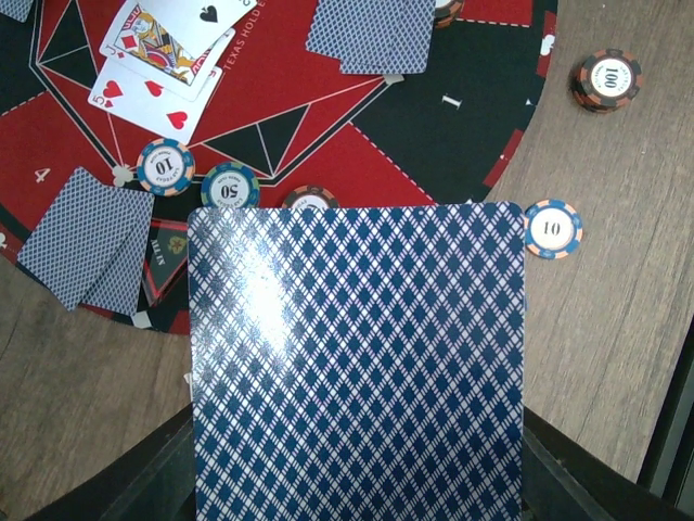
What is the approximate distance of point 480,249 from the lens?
7.1cm

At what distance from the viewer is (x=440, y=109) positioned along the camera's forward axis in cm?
29.3

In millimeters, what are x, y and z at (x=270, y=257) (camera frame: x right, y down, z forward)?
(-14, -1, 74)

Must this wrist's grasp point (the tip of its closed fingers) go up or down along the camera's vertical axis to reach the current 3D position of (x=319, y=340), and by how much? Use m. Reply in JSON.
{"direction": "up", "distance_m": 0.022}

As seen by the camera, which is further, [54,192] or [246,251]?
[54,192]

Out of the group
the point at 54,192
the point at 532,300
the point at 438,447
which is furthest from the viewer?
the point at 54,192

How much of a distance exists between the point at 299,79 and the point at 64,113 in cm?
17.7

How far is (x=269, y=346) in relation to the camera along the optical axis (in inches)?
2.91

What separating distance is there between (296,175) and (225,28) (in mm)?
121

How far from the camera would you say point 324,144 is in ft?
0.97

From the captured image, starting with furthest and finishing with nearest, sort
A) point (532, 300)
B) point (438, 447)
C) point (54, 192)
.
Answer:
point (54, 192), point (532, 300), point (438, 447)

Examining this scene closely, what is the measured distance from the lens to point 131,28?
1.013ft

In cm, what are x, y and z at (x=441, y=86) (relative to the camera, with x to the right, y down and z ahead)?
(6.3, -12.3, 29.3)

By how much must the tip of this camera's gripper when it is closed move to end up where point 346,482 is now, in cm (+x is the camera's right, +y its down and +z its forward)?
(-0.1, 0.3, -2.2)

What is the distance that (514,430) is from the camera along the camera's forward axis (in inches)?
2.82

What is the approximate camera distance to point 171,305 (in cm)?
29.7

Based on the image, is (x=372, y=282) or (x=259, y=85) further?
(x=259, y=85)

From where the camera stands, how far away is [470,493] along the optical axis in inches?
2.82

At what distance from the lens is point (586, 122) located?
0.29 m

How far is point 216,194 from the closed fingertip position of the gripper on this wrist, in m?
0.23

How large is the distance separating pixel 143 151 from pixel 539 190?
0.27m

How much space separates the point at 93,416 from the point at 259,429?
29.1 cm

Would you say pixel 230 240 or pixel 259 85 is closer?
pixel 230 240

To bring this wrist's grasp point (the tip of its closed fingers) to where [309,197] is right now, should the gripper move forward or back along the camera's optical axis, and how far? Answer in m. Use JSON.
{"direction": "forward", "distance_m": 0.186}

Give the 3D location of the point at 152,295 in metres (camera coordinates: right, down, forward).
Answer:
(-0.138, 0.022, 0.292)

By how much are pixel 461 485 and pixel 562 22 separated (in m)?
0.33

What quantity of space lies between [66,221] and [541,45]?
0.35m
